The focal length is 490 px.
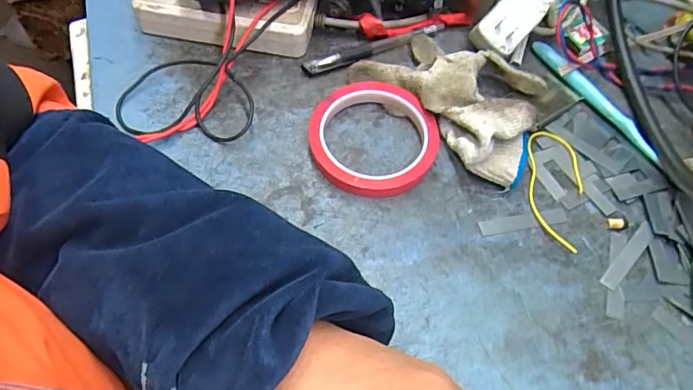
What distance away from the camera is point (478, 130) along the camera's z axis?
0.351 m

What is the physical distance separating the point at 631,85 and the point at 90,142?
1.358ft

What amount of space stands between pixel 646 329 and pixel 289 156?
0.274 meters

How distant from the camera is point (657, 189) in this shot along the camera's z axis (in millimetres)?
376

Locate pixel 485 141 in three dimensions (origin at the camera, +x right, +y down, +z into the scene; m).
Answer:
(0.096, -0.037, 0.343)

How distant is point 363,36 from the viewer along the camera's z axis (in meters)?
0.450

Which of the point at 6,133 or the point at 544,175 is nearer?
the point at 6,133

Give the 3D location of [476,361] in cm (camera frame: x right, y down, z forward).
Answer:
(8.2, 10.4, 31.0)

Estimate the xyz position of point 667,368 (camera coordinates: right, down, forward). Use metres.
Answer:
(0.203, 0.109, 0.312)

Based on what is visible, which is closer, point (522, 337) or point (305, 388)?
point (305, 388)

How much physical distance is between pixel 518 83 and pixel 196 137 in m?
0.264

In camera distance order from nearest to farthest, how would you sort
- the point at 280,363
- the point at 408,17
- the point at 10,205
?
the point at 280,363 < the point at 10,205 < the point at 408,17

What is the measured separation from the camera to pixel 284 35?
0.416 metres

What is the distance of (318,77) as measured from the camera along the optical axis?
1.388 feet

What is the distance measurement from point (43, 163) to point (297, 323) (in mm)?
166

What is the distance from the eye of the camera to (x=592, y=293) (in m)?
0.336

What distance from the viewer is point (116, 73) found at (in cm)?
41.8

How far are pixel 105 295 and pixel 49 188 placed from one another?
0.074 meters

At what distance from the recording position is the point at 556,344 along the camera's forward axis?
317 millimetres

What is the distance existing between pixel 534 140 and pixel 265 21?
0.241 metres

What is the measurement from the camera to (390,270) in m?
0.338

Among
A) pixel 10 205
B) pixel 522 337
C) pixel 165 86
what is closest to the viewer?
pixel 10 205

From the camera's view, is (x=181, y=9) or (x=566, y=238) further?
(x=181, y=9)
